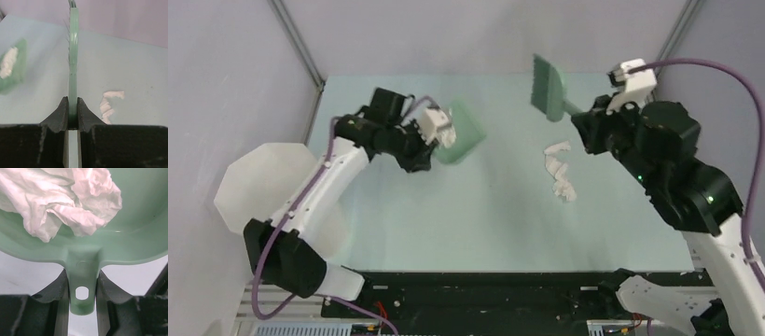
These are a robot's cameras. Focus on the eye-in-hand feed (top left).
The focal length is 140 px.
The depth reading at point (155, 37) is 0.658 m.
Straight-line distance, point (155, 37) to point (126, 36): 0.129 m.
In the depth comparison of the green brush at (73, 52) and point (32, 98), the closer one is the green brush at (73, 52).
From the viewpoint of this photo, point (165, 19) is 0.576 m away.
